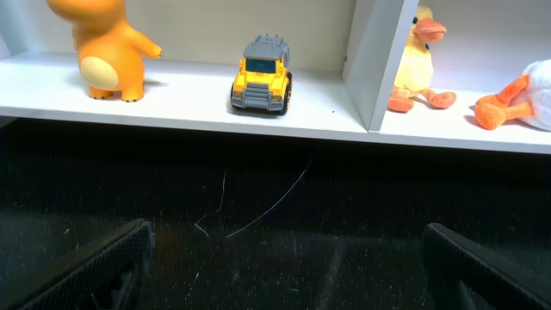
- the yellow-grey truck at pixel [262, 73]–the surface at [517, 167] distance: 41.3 cm
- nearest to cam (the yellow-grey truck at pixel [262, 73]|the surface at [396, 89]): The yellow-grey truck at pixel [262, 73]
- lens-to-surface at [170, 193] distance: 33.2 cm
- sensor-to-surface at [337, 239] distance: 28.8 cm
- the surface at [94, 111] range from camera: 30.0 cm
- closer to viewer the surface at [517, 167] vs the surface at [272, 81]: The surface at [272, 81]
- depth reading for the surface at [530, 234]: 30.6 cm
